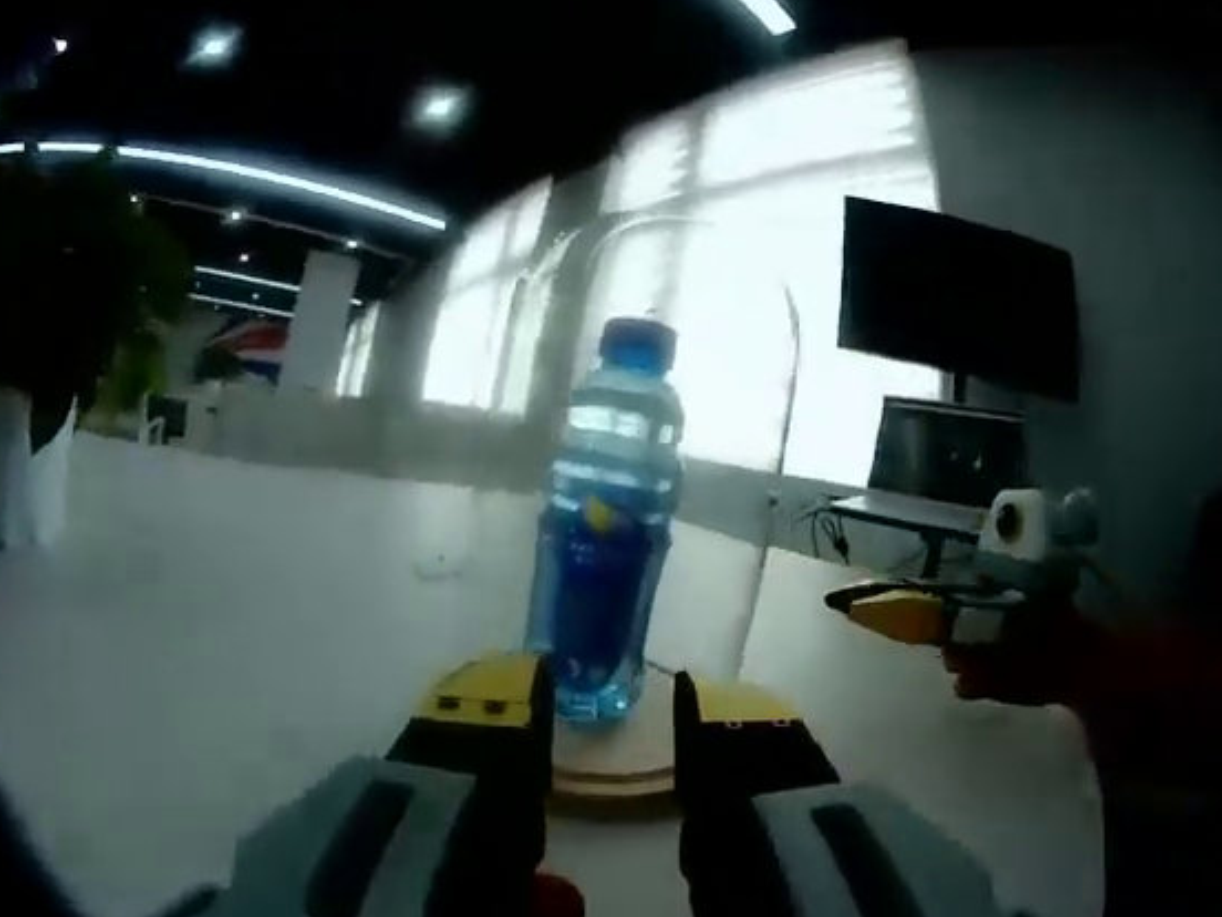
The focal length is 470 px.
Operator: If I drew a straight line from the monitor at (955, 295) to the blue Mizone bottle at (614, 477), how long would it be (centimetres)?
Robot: 100.2 centimetres
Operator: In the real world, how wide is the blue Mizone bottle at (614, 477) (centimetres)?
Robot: Best guess: 6.0 centimetres.
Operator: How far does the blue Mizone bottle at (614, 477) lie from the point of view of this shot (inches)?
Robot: Close to 8.2 inches.
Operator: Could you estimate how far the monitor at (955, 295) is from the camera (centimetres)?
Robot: Approximately 80.8 centimetres.
